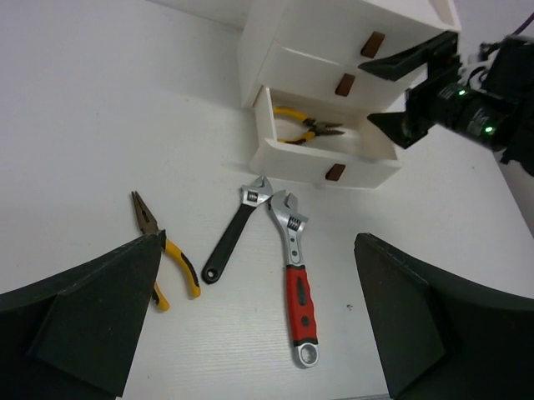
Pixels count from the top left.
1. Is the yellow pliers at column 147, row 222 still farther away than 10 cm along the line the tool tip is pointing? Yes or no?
Yes.
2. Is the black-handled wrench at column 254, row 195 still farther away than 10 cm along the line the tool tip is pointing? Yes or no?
Yes.
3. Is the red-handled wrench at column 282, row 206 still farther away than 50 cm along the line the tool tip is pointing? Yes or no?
No.
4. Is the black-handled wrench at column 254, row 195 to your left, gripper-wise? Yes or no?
Yes.
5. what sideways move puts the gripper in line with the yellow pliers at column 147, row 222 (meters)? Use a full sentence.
To be in line with the yellow pliers at column 147, row 222, the fingertips should slide 0.148 m to the left.
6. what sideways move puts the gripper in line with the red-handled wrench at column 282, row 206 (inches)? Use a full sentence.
Centering the tool tip on the red-handled wrench at column 282, row 206 calls for a sideways translation of 1.0 in to the right.
